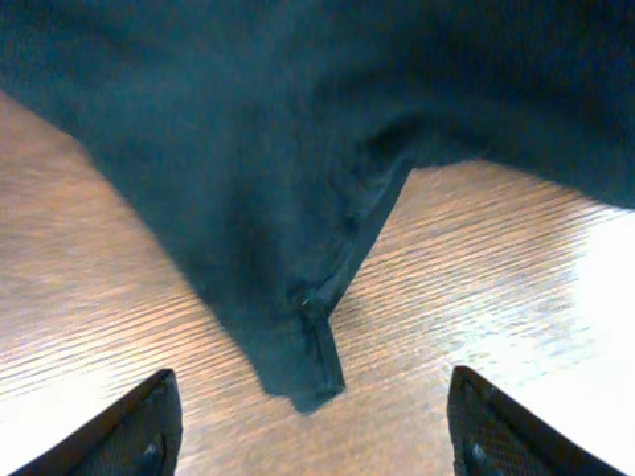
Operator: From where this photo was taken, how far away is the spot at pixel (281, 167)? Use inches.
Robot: 5.5
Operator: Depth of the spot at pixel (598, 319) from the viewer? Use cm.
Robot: 16.8
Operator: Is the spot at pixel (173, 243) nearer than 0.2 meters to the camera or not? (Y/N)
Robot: Y.
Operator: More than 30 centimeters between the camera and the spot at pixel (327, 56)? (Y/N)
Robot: N.
